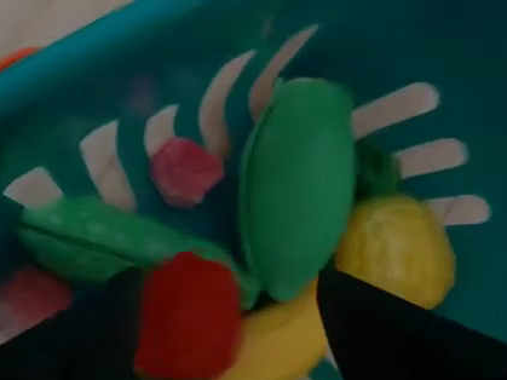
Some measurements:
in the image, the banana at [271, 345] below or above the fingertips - below
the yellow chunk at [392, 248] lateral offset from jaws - right 71 mm
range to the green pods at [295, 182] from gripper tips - 62 mm
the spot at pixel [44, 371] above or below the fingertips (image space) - below
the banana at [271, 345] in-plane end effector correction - right 20 mm / down 44 mm
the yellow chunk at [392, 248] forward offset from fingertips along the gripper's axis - 52 mm
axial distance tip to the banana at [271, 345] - 33 mm
